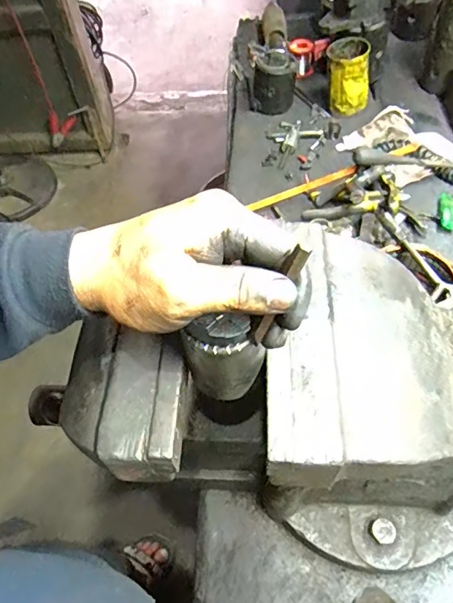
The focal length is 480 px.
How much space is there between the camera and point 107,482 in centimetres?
132.1

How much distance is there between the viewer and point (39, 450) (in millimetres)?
1383

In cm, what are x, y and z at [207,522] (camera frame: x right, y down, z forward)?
(-2.0, 24.0, 51.7)

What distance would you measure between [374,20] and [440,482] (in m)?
0.778

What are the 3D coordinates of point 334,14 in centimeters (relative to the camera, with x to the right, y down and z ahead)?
(19.2, -51.2, 85.1)

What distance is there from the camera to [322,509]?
48.6cm

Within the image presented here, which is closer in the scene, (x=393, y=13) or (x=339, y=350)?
(x=339, y=350)

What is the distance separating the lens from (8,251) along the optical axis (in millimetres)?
262

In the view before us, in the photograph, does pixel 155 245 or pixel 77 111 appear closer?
pixel 155 245

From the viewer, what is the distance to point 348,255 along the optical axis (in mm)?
387

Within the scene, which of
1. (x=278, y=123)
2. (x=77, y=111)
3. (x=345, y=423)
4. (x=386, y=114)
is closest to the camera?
(x=345, y=423)

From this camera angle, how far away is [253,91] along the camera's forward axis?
88.8cm

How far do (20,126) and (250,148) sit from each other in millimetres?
1391

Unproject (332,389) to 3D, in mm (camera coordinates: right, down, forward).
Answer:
(70, 58, 315)

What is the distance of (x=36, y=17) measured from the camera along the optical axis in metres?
1.611

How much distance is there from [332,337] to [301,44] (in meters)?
0.819

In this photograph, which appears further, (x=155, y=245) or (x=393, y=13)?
(x=393, y=13)

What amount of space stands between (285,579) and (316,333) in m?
0.296

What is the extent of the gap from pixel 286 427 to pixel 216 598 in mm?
291

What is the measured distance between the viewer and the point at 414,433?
313 millimetres

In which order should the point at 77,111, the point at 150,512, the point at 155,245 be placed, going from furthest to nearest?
the point at 77,111, the point at 150,512, the point at 155,245

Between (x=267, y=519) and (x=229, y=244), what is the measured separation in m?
0.372

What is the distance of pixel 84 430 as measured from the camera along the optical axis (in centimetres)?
31.4
